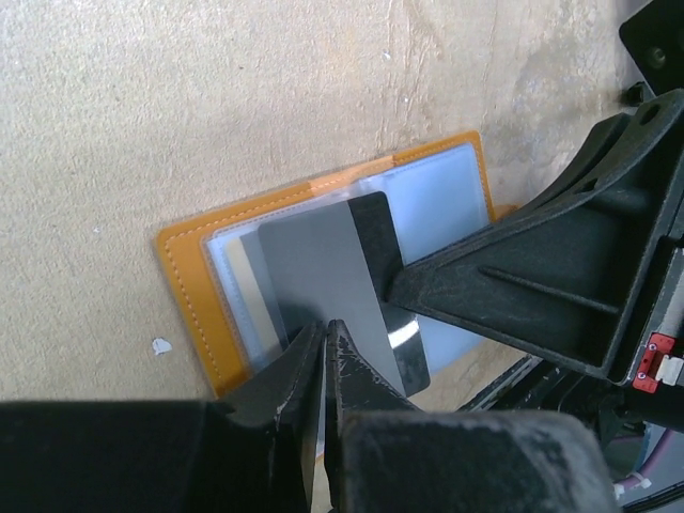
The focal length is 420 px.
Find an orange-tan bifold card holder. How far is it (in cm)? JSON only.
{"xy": [236, 277], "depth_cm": 14.0}
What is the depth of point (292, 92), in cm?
15.1
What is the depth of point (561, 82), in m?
0.255
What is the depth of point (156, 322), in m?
0.130
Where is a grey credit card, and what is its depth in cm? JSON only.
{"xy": [322, 282], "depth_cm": 15.5}
